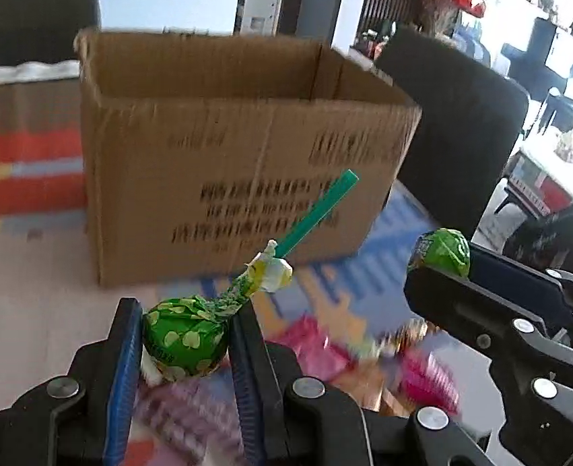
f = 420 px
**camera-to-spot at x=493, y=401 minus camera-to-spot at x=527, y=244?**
-306mm.

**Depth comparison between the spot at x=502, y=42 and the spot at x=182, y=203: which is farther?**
The spot at x=502, y=42.

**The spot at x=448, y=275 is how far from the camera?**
139mm.

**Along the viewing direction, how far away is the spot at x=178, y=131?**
217mm.

